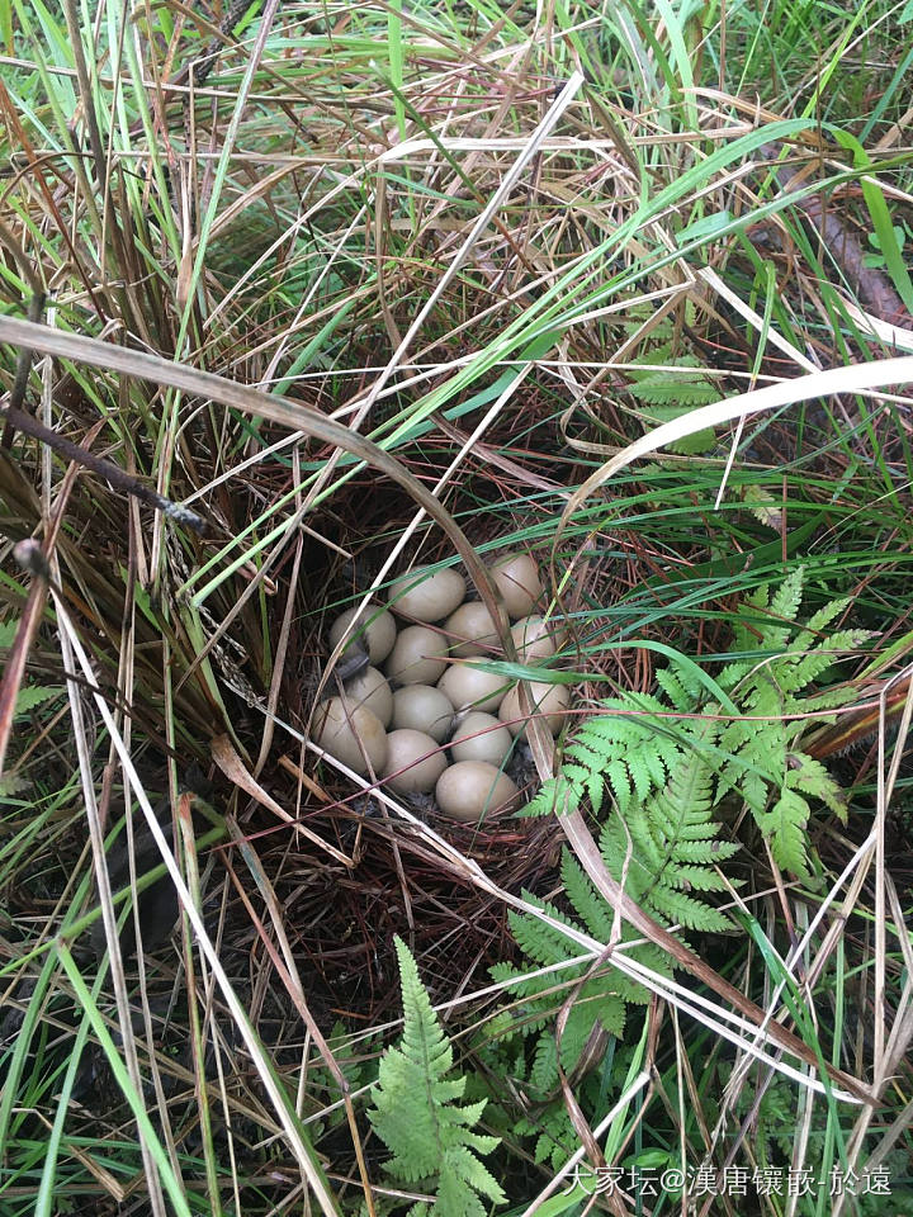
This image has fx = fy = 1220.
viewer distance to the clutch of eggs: 65.9 centimeters
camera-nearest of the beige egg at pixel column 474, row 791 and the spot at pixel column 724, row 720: the spot at pixel column 724, row 720
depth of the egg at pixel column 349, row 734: 59.7 centimeters
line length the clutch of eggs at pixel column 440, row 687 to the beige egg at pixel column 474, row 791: 7.7 centimeters
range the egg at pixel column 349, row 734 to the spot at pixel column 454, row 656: 8.9 centimeters
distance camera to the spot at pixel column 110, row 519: 50.8 centimeters
